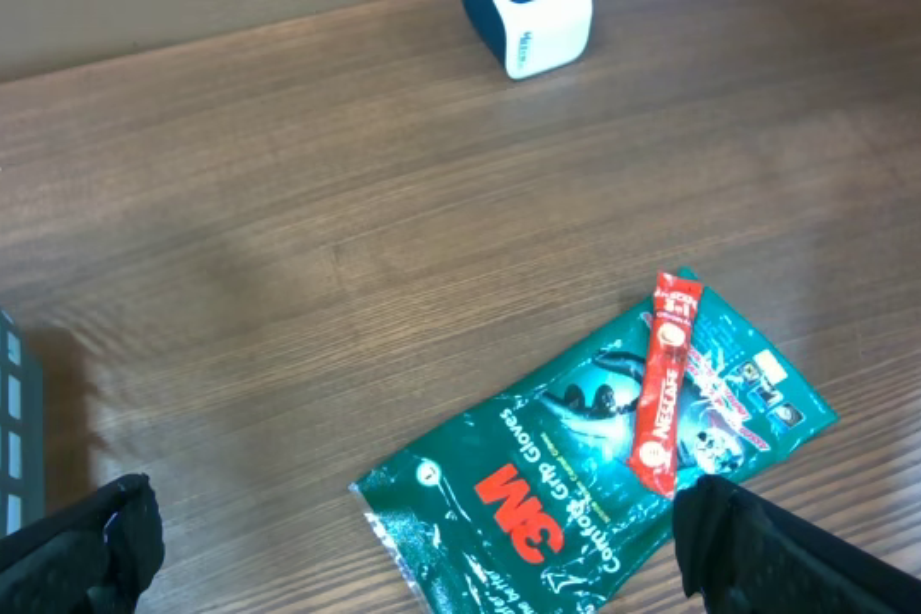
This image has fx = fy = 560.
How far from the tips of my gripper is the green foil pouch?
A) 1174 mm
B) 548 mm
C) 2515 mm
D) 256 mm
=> D)
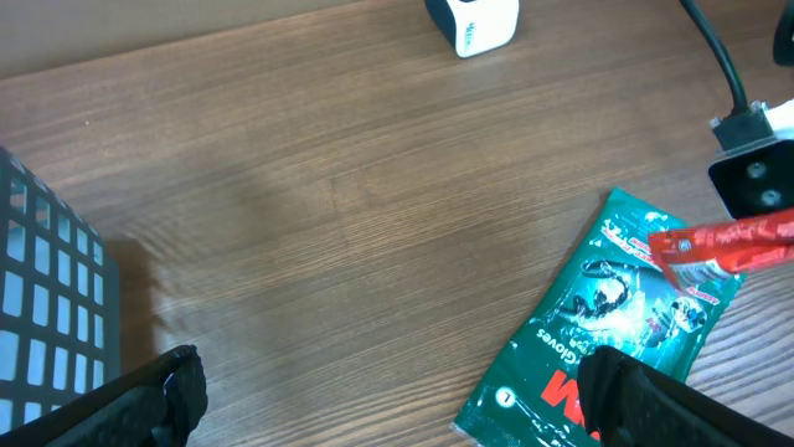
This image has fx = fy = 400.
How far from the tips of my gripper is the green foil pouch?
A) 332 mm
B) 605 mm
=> A)
